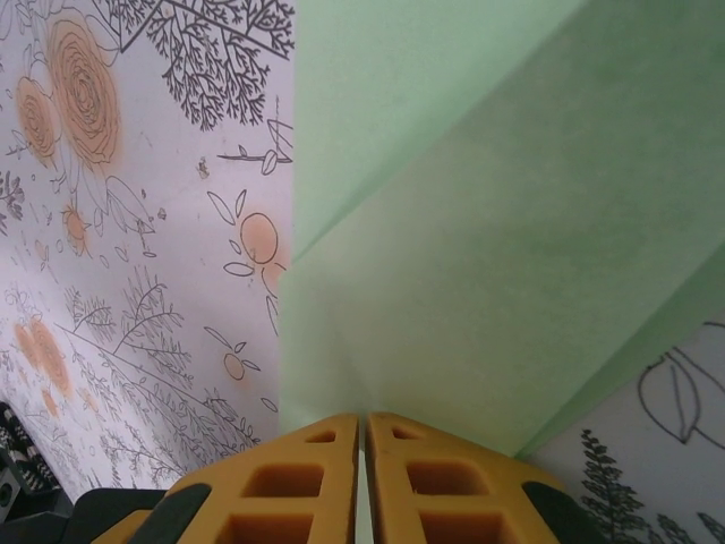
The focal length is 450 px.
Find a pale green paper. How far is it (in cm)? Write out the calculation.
Position in the image: (487, 280)
Endpoints: (438, 141), (619, 348)
Apparent span = √((619 − 438)² + (348 − 141)²) = 275 px
Real span ≈ 4.1 cm
Distance = focal length × real span / apparent span = 450 × 4.1 / 275 = 6.7 cm
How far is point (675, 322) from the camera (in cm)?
5.5
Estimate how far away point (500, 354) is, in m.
0.076
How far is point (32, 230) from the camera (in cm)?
19.2
